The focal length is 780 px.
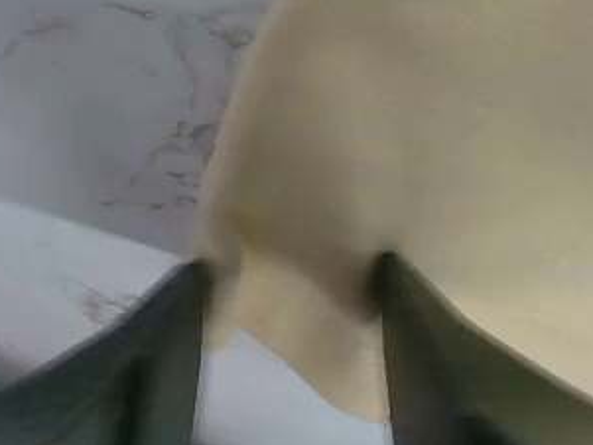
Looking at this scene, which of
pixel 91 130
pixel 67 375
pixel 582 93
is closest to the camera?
pixel 67 375

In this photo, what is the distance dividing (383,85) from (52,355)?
120 mm

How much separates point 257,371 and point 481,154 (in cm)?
8.4

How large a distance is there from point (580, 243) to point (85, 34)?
9.1 centimetres

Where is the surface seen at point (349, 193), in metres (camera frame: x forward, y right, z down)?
(0.136, 0.009, -0.005)

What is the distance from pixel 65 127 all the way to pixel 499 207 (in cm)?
7.8

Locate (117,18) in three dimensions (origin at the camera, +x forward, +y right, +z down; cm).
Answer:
(12.0, -2.8, -3.2)

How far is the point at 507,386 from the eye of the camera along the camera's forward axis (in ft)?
0.283

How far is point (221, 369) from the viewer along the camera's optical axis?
18.7 centimetres

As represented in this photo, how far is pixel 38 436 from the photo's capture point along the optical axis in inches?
2.70

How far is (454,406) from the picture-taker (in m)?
0.080

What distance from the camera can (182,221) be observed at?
0.496ft

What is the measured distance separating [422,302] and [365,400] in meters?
0.070

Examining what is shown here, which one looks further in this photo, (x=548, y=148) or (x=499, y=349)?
(x=548, y=148)

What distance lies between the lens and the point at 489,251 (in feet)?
0.456

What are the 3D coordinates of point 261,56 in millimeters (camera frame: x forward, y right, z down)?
(120, -6, -26)

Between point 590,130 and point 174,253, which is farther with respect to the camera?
point 174,253

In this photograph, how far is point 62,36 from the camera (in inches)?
4.89

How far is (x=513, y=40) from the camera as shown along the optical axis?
10.9cm

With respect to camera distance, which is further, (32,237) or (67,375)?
(32,237)

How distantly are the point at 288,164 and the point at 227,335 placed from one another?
0.056 meters

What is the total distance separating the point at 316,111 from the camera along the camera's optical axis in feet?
0.410

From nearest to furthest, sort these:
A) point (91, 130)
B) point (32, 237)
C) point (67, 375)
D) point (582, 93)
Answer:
point (67, 375) < point (582, 93) < point (91, 130) < point (32, 237)
